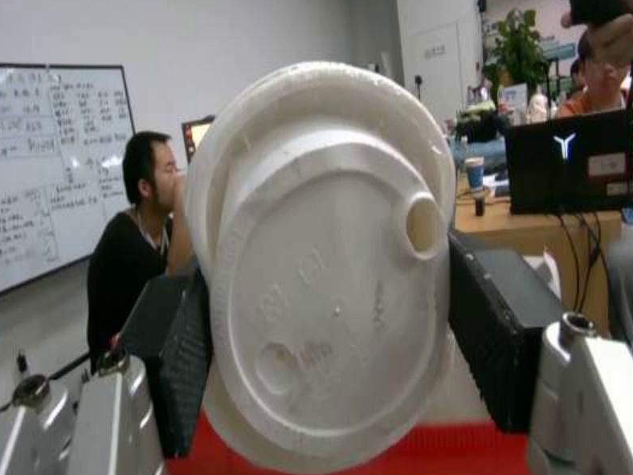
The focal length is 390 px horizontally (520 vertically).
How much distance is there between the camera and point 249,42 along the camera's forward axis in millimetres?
4060

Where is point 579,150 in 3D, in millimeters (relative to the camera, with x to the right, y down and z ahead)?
(872, -217, 1352)

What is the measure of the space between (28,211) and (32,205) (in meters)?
0.035

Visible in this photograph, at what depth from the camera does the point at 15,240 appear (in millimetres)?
1998

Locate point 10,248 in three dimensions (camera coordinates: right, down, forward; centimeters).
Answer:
(-163.3, 4.6, 197.3)

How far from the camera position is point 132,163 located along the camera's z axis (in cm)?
162.4

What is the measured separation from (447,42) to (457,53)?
0.174 meters

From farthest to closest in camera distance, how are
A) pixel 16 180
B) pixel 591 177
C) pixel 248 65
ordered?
pixel 248 65, pixel 16 180, pixel 591 177

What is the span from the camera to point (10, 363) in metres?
2.119

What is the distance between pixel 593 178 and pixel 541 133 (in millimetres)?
196

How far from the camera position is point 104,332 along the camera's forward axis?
1.579m

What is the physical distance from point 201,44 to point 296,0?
1.958 m

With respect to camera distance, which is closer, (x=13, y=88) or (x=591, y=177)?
(x=591, y=177)

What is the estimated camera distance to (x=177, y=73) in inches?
125.23

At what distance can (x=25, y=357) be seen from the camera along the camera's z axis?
219.1cm

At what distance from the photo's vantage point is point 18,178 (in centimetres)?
200.7

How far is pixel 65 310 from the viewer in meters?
2.405

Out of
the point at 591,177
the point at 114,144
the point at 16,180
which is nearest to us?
the point at 591,177

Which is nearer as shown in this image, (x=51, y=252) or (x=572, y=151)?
(x=572, y=151)

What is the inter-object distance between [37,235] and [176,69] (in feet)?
5.069

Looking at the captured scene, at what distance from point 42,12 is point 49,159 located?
2.354ft

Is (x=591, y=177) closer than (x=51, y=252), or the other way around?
(x=591, y=177)

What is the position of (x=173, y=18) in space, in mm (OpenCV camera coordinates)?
(-1198, -1366, 3164)
